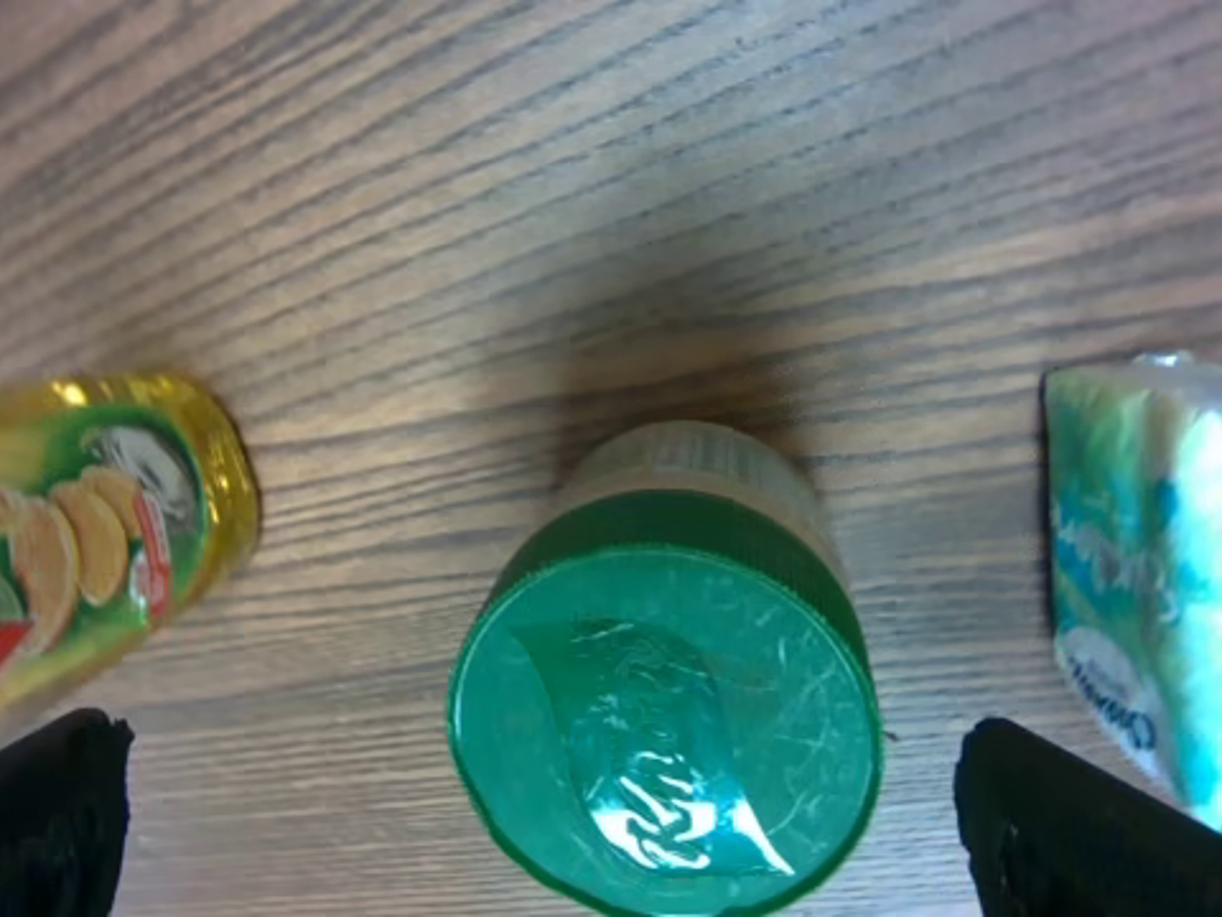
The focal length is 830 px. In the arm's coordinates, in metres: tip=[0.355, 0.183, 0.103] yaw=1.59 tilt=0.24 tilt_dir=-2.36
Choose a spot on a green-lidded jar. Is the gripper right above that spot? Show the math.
Green-lidded jar: at (663, 714)
Going straight down, the gripper lands at: (594, 645)
Error right in the image ≈ 0.010 m
Error up in the image ≈ -0.009 m
Image right, in the arm's axes = (cos(yaw), sin(yaw)) = (cos(1.59), sin(1.59)) = (-0.019, 1.000)
Image up, in the arm's axes = (-sin(yaw), cos(yaw)) = (-1.000, -0.019)
Move = error right × image right + error up × image up = 0.010 × (-0.019, 1.000) + (-0.009) × (-1.000, -0.019) = (0.009, 0.010) m
Target = tip + move = (0.355, 0.183) + (0.009, 0.010) = (0.364, 0.193) m
Length of the move = √(0.009² + 0.010²) = 0.013 m
Lined up (within 0.02 m)? 0.013 < 0.02, so yes
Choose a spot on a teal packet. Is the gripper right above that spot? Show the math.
Teal packet: at (1200, 454)
Going straight down, the gripper lands at: (594, 645)
Error right in the image ≈ 0.092 m
Error up in the image ≈ 0.026 m
Image right, in the arm's axes = (cos(yaw), sin(yaw)) = (cos(1.59), sin(1.59)) = (-0.019, 1.000)
Image up, in the arm's axes = (-sin(yaw), cos(yaw)) = (-1.000, -0.019)
Move = error right × image right + error up × image up = 0.092 × (-0.019, 1.000) + 0.026 × (-1.000, -0.019) = (-0.028, 0.092) m
Target = tip + move = (0.355, 0.183) + (-0.028, 0.092) = (0.327, 0.275) m
Length of the move = √((-0.028)² + 0.092²) = 0.096 m
Lined up (within 0.02 m)? 0.096 ≥ 0.02, so no
